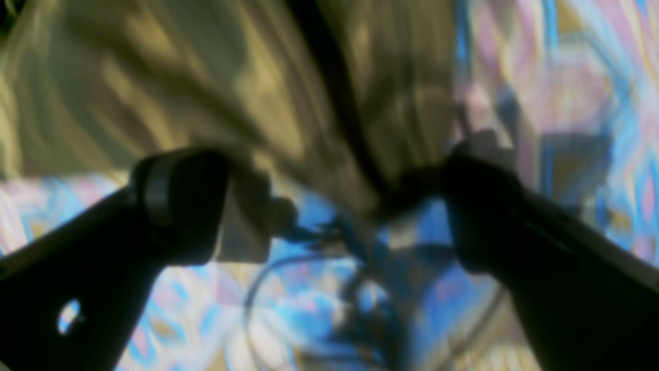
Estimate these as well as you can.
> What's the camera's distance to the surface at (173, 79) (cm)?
12.6 cm
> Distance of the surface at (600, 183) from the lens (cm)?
12.2 cm
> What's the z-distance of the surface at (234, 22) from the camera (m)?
0.118 m
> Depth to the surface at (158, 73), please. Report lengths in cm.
12.6 cm
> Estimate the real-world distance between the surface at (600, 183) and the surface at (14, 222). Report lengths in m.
0.273 m
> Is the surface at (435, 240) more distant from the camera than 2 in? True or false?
true
